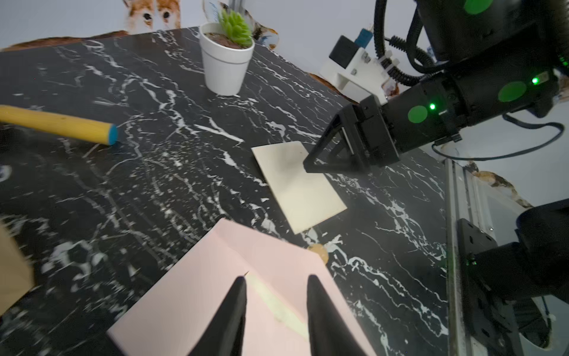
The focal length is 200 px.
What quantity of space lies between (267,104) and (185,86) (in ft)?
0.503

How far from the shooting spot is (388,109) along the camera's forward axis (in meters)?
0.195

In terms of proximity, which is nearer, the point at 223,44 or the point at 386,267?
the point at 386,267

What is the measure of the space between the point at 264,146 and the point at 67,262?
251mm

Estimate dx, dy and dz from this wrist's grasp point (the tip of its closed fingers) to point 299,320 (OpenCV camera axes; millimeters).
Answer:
(22, 92, 111)

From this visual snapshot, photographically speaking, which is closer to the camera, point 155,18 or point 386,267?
point 386,267

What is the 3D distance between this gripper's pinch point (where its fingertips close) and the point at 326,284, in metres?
0.145

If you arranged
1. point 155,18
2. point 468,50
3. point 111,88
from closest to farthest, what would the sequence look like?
point 468,50 → point 111,88 → point 155,18

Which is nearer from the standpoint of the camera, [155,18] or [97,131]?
[97,131]

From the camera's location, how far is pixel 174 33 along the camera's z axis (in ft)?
1.507

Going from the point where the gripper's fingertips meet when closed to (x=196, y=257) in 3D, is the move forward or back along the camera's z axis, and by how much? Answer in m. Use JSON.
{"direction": "forward", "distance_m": 0.114}

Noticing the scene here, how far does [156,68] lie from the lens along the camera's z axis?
367 millimetres

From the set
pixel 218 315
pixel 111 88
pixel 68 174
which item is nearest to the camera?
pixel 218 315

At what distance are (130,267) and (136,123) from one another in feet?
0.613

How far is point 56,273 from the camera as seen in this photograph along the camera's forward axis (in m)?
0.170

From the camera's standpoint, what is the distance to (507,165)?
0.485 metres

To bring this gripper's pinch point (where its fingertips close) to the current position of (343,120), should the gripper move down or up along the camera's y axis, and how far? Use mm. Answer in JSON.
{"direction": "up", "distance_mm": 99}

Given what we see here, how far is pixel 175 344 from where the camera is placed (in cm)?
16.7

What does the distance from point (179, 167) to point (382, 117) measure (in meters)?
0.245

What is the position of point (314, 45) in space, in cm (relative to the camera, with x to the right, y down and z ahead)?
(10.3, -34.2, 56.7)

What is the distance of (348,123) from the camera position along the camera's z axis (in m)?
0.192

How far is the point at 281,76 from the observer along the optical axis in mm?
498

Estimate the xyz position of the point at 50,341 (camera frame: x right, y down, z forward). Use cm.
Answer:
(-17.0, 11.7, 14.8)

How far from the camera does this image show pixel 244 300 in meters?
0.086

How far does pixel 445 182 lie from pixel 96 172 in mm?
632

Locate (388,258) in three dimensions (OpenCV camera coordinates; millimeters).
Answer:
(158, 114, 285)

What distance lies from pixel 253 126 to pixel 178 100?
132 mm
